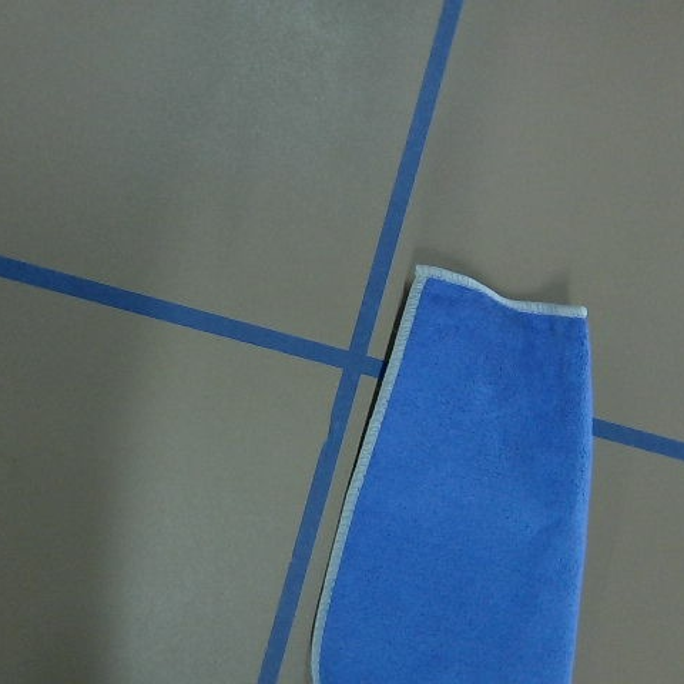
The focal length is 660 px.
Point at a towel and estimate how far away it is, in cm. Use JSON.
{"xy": [455, 573], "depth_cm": 36.1}
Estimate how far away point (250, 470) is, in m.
0.34
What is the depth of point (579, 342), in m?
0.36
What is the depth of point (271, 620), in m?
0.35
